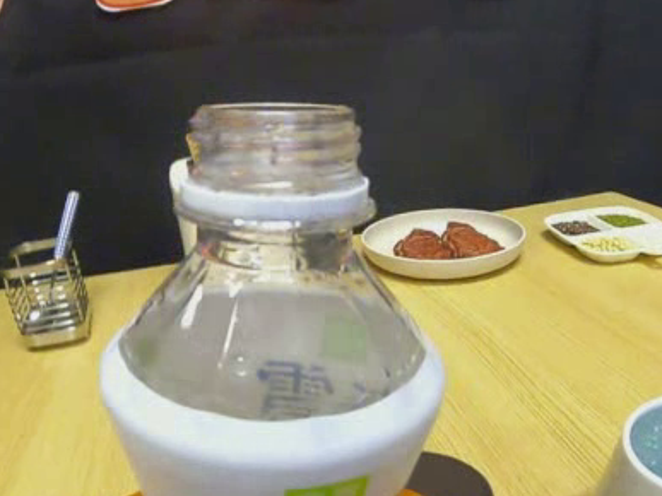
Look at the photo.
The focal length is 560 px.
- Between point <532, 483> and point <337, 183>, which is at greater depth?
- That's point <532, 483>.
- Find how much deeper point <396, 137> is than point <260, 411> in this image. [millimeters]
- Point <396, 137> is 703 millimetres farther back.
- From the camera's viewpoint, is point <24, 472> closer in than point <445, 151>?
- Yes.
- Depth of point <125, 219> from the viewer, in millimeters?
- 720 millimetres, roughly.
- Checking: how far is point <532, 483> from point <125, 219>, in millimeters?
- Close to 622 millimetres.
